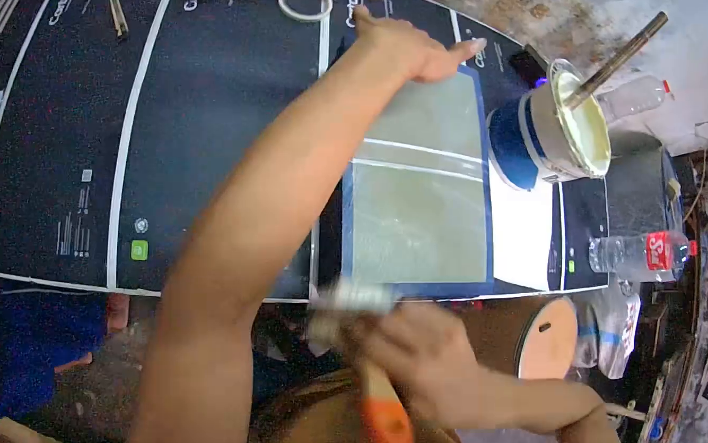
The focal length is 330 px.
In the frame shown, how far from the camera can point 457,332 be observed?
222mm

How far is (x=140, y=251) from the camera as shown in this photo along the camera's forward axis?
1.172ft

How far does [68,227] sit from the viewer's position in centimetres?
32.5

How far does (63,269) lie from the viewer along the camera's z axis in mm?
315

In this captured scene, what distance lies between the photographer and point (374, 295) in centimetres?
32.8

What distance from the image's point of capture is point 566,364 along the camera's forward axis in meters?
1.004

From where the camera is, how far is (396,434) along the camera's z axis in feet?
0.649
